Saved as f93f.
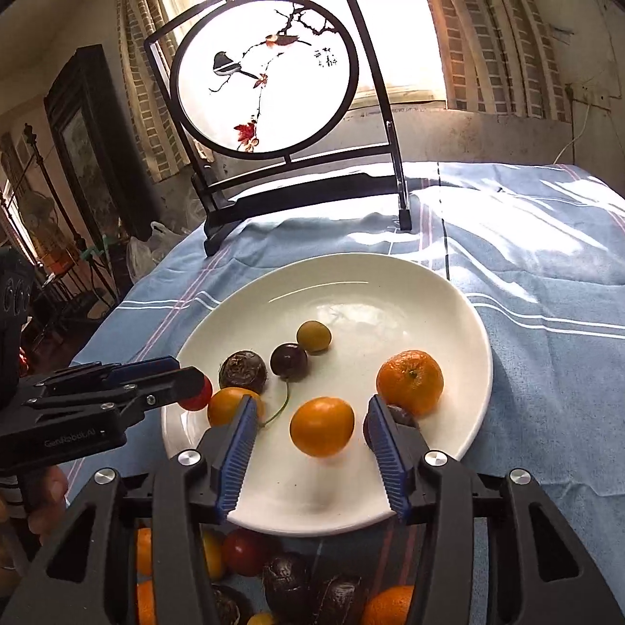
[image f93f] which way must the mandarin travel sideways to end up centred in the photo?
left
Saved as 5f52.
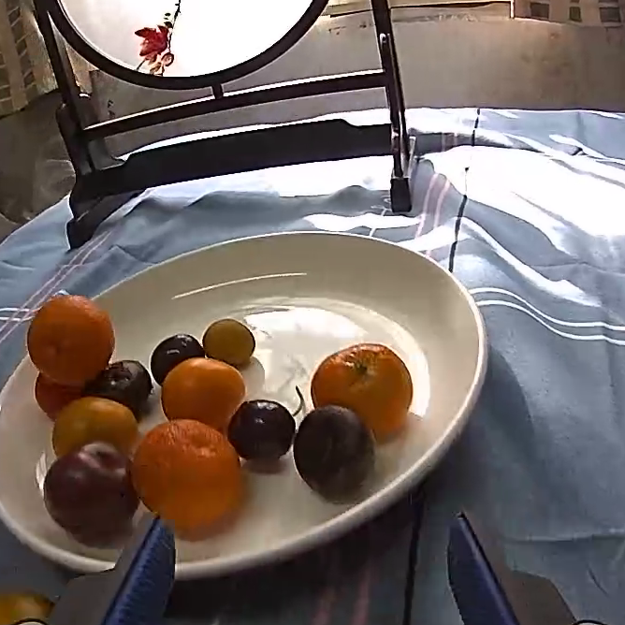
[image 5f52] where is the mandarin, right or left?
left
